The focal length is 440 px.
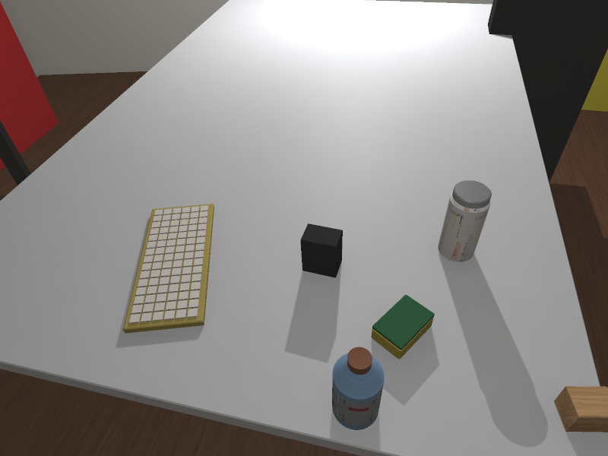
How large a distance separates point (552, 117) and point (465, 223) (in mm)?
1307

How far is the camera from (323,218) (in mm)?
905

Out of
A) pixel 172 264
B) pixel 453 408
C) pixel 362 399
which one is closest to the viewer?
pixel 362 399

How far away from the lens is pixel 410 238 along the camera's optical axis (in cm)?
85.4

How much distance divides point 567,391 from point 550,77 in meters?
1.437

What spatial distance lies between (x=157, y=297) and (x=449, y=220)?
52.0 centimetres

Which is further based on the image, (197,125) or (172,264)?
(197,125)

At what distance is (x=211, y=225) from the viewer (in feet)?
2.908

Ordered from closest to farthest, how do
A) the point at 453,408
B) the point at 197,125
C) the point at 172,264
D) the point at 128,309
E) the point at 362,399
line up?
the point at 362,399, the point at 453,408, the point at 128,309, the point at 172,264, the point at 197,125

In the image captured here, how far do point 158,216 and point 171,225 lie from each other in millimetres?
44

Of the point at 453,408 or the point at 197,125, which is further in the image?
the point at 197,125

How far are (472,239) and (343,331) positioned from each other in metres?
0.277

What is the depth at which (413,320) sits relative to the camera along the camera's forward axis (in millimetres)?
678

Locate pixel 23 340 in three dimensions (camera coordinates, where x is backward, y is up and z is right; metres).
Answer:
(-0.719, -0.186, -0.461)

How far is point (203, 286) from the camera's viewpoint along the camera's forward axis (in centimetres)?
76.8

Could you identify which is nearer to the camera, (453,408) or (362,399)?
(362,399)

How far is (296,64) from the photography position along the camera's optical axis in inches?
57.48

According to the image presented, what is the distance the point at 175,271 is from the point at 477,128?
832 mm

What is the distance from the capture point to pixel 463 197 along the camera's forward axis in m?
0.713

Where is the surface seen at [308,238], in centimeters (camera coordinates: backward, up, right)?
(-75.0, -1.8, 0.7)

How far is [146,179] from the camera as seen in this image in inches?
40.45

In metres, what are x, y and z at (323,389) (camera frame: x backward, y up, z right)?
(-0.638, -0.236, 0.028)

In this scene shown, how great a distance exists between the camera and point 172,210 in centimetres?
92.2
